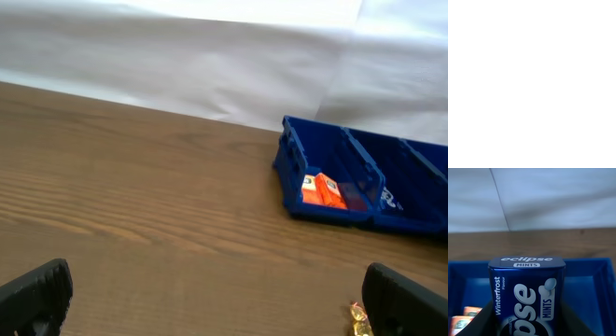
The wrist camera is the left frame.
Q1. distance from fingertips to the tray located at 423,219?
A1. Approx. 424 millimetres.

